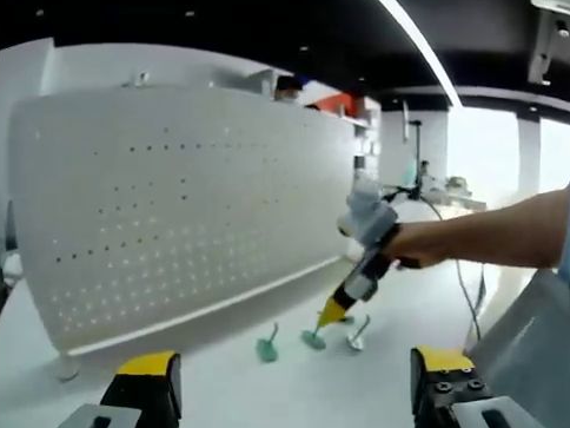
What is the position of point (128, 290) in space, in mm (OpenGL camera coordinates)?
(-232, -107, -305)

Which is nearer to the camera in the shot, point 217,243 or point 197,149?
point 197,149

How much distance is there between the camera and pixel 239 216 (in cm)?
42.8

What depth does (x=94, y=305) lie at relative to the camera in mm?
266

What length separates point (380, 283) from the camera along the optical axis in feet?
1.676

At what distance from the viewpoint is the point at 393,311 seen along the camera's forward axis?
40.0 cm

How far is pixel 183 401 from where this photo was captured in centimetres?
21.0

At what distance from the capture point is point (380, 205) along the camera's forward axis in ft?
1.015

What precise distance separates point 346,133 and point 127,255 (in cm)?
55.9

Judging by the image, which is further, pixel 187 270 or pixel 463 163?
pixel 463 163

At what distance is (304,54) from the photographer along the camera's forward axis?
307.0 centimetres

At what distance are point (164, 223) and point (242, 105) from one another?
0.229 metres

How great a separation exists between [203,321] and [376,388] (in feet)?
0.951

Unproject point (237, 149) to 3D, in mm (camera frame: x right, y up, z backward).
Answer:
(-80, 109, -405)

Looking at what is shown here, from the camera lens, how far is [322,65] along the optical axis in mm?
3376

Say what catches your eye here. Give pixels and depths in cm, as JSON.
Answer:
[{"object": "white bench", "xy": [266, 420], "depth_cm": 19.6}, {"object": "white pegboard", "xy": [177, 214], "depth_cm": 35.0}]

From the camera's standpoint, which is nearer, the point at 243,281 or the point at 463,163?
the point at 243,281

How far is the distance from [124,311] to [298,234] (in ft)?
1.237
